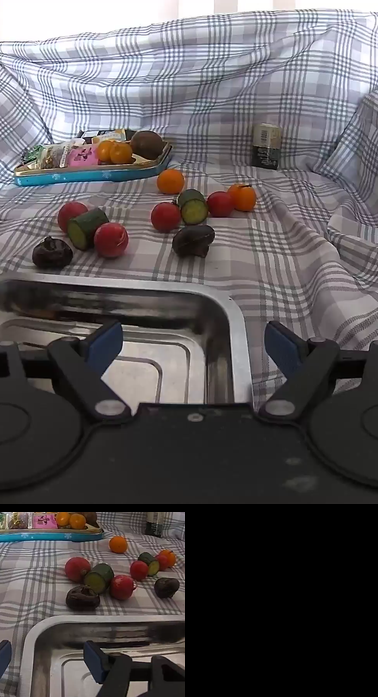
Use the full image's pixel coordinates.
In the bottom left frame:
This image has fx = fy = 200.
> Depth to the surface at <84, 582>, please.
291 mm
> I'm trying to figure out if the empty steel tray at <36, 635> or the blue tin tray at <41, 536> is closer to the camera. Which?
The empty steel tray
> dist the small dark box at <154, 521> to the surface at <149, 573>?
294 mm
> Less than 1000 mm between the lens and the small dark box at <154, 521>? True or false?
True
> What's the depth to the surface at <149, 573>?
358 mm
